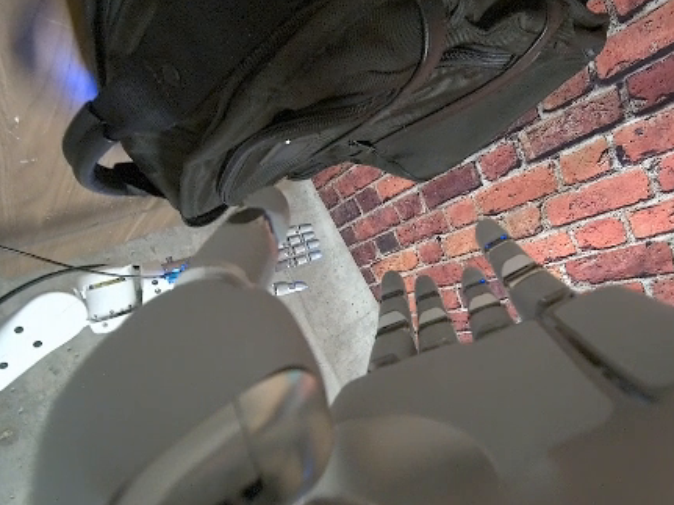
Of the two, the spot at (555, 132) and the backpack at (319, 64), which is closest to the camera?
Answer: The backpack at (319, 64)
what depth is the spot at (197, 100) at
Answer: 22.0 centimeters
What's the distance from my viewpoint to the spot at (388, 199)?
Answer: 100.9 centimeters
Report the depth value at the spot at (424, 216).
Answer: 93.7 centimeters
